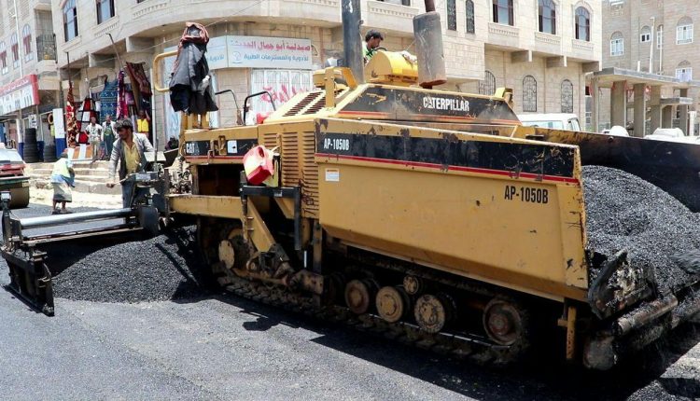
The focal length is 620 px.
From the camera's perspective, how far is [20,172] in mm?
14570

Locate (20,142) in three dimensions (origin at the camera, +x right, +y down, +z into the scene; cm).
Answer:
(-1706, -302, 3206)

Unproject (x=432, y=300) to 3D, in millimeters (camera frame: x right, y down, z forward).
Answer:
(561, 682, 4215)

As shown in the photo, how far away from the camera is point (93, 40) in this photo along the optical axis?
21.4 meters

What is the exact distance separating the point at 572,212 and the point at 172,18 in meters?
15.9

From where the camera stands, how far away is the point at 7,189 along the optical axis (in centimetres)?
1392

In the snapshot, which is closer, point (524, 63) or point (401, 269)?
point (401, 269)

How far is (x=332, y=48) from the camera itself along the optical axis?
1866cm

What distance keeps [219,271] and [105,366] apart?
7.21ft

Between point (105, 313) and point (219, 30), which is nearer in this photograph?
point (105, 313)

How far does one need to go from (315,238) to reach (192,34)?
2550 millimetres

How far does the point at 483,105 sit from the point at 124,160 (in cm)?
434

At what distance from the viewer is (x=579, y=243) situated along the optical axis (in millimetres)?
3271

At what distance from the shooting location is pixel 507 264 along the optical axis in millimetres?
3609

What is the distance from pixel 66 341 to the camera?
468 centimetres

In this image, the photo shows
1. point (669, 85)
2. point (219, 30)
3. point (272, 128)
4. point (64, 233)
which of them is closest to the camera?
point (272, 128)

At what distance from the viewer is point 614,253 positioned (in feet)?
11.1

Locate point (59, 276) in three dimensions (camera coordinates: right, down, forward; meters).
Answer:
(-2.89, 0.76, 6.16)

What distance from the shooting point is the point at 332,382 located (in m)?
3.88

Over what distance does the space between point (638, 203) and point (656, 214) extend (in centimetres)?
14

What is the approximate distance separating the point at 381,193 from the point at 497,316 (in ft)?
3.65

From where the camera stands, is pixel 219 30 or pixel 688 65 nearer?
pixel 219 30

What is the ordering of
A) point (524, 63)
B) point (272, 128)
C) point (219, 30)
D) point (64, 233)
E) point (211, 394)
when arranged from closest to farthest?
point (211, 394)
point (272, 128)
point (64, 233)
point (219, 30)
point (524, 63)
